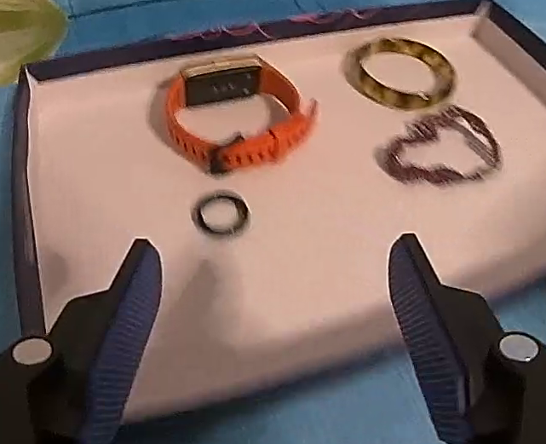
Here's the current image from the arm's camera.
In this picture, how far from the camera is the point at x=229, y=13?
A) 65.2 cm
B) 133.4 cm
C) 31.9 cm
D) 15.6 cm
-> C) 31.9 cm
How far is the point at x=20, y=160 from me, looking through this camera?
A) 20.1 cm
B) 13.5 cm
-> A) 20.1 cm
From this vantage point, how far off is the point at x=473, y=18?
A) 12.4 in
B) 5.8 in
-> A) 12.4 in
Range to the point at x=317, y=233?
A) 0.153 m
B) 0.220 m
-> B) 0.220 m
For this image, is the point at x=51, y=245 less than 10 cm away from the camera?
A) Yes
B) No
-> B) No
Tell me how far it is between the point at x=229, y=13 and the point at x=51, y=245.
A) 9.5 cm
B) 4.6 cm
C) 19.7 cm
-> C) 19.7 cm
